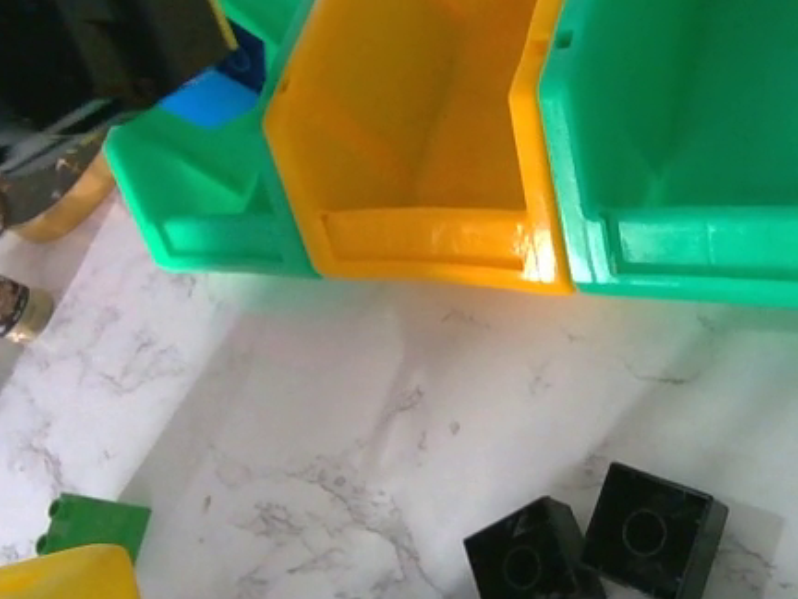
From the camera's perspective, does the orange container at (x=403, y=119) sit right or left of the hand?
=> left
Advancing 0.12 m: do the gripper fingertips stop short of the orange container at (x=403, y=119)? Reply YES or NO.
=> YES
